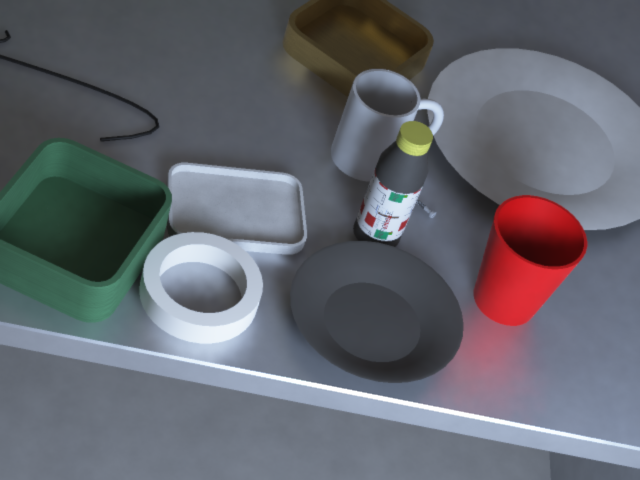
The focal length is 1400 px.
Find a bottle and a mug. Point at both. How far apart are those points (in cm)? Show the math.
Bottle: pixel (395, 186), depth ≈ 124.0 cm
Mug: pixel (373, 127), depth ≈ 130.8 cm
Difference across the image ≈ 6.0 cm
Depth difference = 130.8 - 124.0 = 6.8 cm
Straight-line distance = √(difference across the image² + depth difference²) = √(6.0² + 6.8²) = 9.1 cm
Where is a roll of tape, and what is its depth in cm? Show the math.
Pixel: (192, 320)
Edges: (143, 268), (257, 306)
Size in pixels = √((257 - 143)² + (306 - 268)²) = 120 px
Actual size ≈ 10.3 cm
Depth = focal length · actual size / size in pixels = 1400 · 10.3 / 120 = 120.2 cm
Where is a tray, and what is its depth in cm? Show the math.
Pixel: (238, 206)
Edges: (172, 202), (304, 215)
Size in pixels = √((304 - 172)² + (215 - 202)²) = 133 px
Actual size ≈ 12.3 cm
Depth = focal length · actual size / size in pixels = 1400 · 12.3 / 133 = 129.5 cm
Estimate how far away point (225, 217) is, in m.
1.281
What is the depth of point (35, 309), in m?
1.166
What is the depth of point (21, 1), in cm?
141.3
